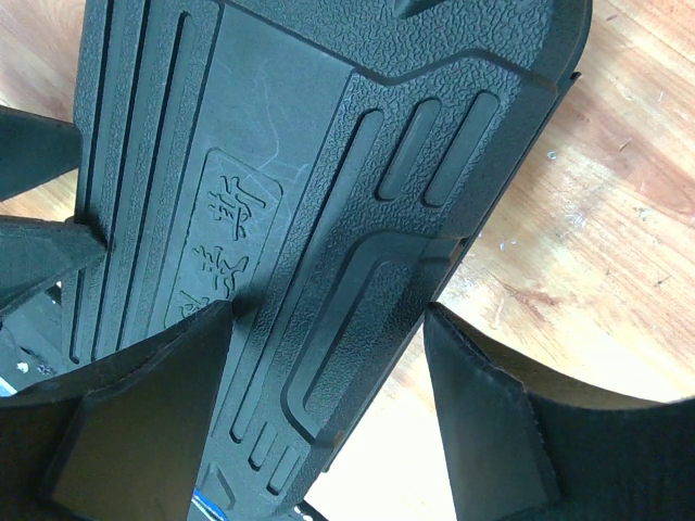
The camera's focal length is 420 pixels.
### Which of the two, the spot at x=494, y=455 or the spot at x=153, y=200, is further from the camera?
The spot at x=153, y=200.

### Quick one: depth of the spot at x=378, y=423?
234 millimetres.

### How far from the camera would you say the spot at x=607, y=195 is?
157 millimetres.

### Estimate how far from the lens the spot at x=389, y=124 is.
110 millimetres.

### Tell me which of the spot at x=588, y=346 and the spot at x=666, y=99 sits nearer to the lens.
The spot at x=666, y=99.

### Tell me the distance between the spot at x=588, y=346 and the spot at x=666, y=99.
100 millimetres.

